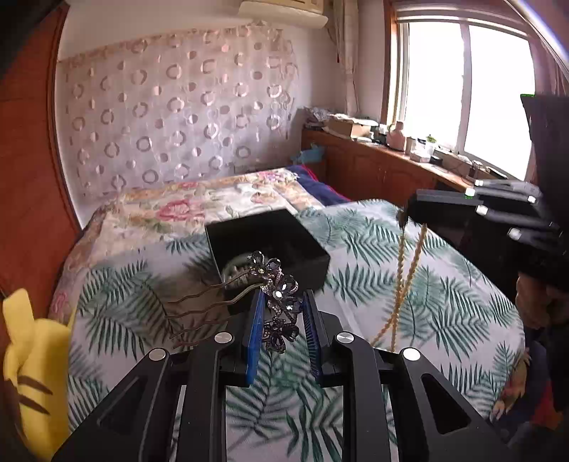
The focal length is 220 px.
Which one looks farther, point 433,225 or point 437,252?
point 437,252

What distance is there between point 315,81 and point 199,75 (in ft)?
3.926

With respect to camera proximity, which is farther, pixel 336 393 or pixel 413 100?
pixel 413 100

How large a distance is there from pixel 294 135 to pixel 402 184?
1298 millimetres

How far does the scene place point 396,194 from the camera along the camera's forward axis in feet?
4.501

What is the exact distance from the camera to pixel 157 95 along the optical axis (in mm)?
1324

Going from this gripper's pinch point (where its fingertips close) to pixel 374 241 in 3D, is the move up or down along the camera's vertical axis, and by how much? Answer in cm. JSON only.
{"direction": "up", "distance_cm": 3.6}

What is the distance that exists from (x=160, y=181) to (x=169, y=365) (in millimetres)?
2139

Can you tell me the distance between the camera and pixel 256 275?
13.4 cm

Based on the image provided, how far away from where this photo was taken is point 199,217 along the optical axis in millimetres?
973

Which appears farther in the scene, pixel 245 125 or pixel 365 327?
pixel 245 125

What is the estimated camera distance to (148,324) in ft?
0.718

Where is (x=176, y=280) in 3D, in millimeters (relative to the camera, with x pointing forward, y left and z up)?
(283, 153, -55)

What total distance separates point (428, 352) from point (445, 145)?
182.2 cm

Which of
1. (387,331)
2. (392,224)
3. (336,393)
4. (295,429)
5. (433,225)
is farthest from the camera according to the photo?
(392,224)

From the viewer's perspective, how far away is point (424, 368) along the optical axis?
5.5cm

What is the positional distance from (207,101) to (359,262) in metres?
1.964

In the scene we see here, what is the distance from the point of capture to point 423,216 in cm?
11.3

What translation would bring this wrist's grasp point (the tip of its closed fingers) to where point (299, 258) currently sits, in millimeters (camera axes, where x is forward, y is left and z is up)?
(180, -23, 11)

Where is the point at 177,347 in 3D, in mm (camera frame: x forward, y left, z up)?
(201, 118, -117)

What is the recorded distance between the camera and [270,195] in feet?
3.907

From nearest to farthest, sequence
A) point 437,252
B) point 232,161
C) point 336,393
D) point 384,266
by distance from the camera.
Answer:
1. point 336,393
2. point 384,266
3. point 437,252
4. point 232,161

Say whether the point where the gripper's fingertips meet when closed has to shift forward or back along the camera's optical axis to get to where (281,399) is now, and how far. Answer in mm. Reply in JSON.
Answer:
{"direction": "forward", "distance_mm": 36}

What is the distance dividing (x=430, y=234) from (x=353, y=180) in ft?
4.705

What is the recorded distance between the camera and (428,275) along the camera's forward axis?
0.304 metres

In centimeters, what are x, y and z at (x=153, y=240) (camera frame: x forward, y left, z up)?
(80.3, 54.9, 0.7)

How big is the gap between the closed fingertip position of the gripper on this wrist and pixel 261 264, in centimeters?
2.5
